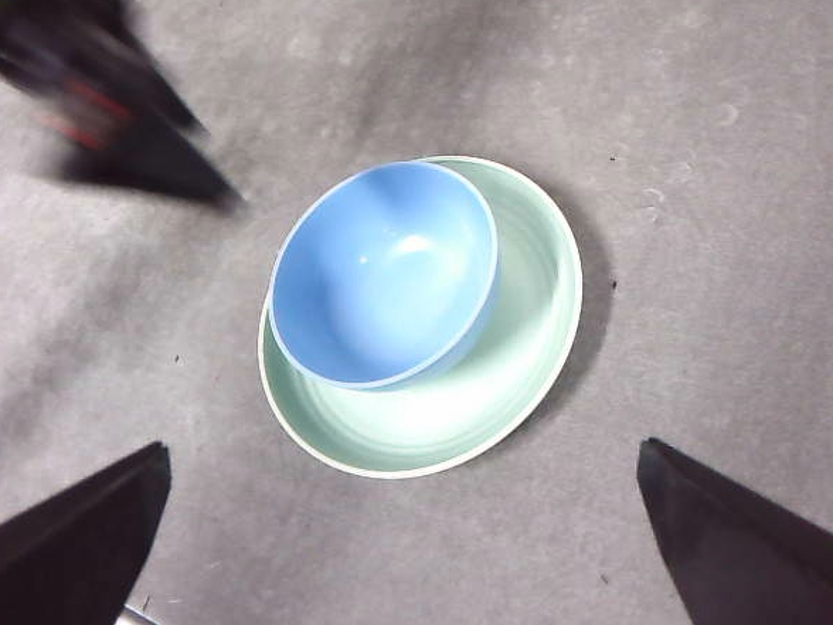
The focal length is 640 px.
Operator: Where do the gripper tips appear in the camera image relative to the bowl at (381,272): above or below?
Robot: The gripper tips appear below the bowl at (381,272) in the camera image.
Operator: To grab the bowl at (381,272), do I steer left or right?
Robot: Looks like left.
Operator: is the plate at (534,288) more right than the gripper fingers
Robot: Yes
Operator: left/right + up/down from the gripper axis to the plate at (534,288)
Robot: Move 7.5 cm to the right and 5.0 cm down.
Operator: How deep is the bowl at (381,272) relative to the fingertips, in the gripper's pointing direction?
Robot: That'd be 28.4 cm.
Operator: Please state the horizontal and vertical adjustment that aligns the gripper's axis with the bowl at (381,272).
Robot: To line the gripper up with the bowl at (381,272) in its own frame, it should move 1.4 cm to the left and 5.5 cm down.
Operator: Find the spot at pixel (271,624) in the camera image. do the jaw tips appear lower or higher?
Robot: The jaw tips are higher in the camera image.
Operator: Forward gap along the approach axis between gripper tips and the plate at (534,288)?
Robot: 24.1 cm or so.
